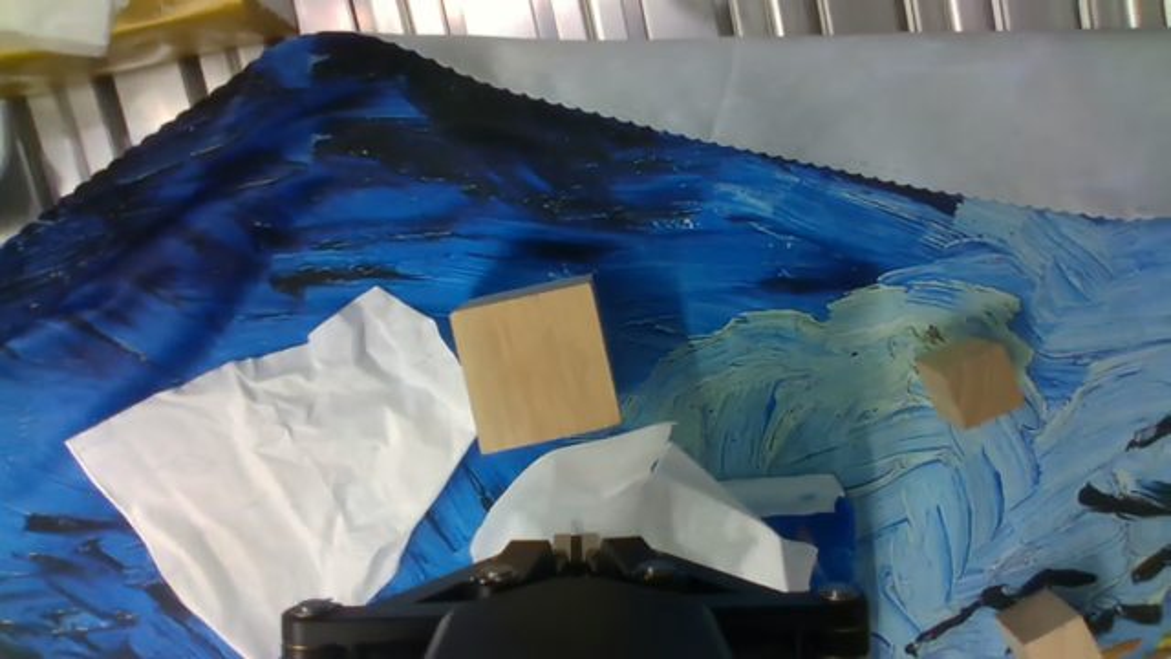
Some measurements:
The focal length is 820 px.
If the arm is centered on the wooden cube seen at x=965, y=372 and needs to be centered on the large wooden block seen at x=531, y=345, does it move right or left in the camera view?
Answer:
left
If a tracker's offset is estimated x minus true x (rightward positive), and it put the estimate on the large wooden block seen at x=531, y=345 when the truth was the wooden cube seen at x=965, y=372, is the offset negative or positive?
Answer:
negative
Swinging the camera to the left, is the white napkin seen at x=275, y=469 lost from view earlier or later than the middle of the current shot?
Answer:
later
